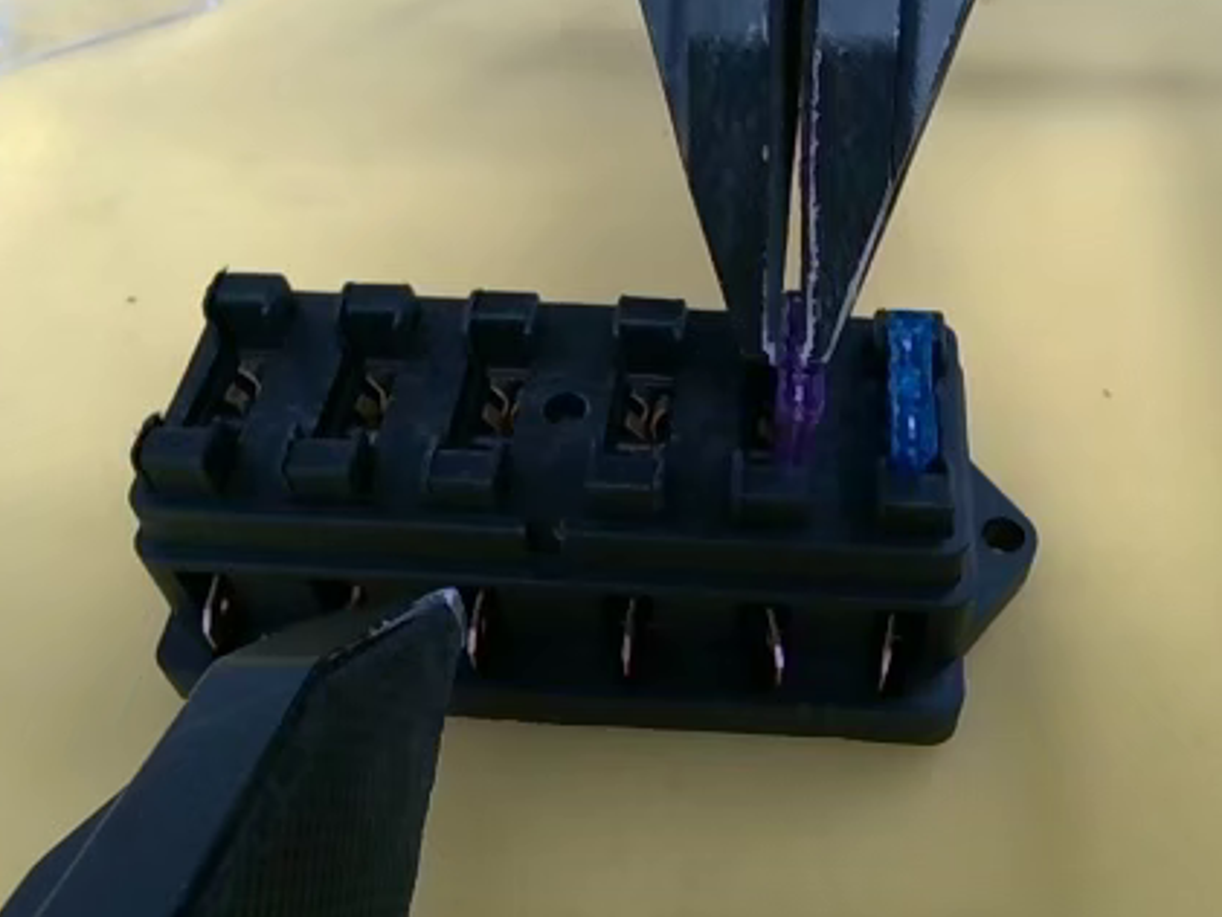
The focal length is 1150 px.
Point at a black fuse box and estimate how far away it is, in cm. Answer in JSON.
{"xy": [375, 439], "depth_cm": 12.8}
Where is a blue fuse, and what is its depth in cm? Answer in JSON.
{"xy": [909, 329], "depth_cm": 12.7}
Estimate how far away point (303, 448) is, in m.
0.121
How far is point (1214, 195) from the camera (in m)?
0.192
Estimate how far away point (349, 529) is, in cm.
12.1
